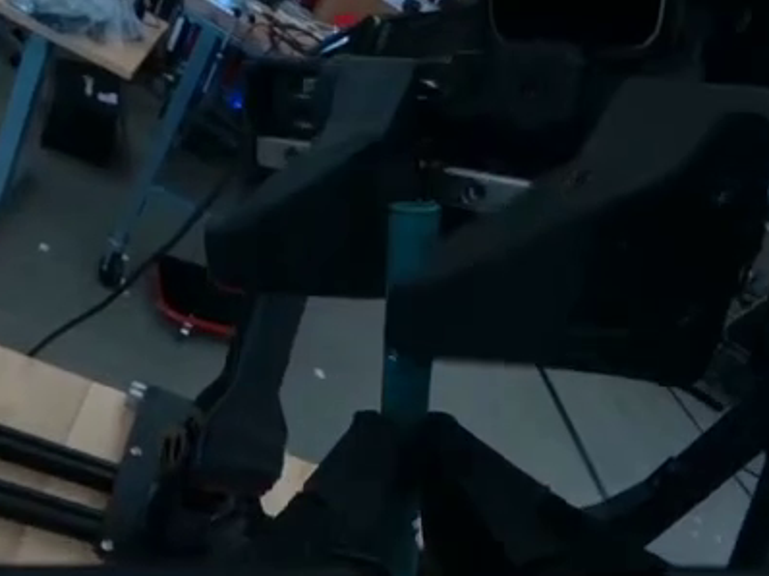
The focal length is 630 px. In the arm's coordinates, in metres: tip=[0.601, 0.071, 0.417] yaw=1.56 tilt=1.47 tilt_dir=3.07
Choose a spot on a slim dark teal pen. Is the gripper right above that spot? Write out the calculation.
Slim dark teal pen: pixel (404, 387)
Going straight down, the gripper lands at: (411, 447)
Gap right in the picture ≈ -0.009 m
Gap up in the picture ≈ -0.004 m
Picture right, in the arm's axes = (cos(yaw), sin(yaw)) = (cos(1.56), sin(1.56)) = (0.011, 1.000)
Picture up, in the arm's axes = (-sin(yaw), cos(yaw)) = (-1.000, 0.011)
Move = gap right · picture right + gap up · picture up = -0.009 · (0.011, 1.000) + (-0.004) · (-1.000, 0.011) = (0.004, -0.009) m
Target = tip + move = (0.601, 0.071) + (0.004, -0.009) = (0.605, 0.062) m
Distance to move = √(0.004² + (-0.009)²) = 0.010 m
Lined up (within 0.02 m)? 0.010 < 0.02, so yes
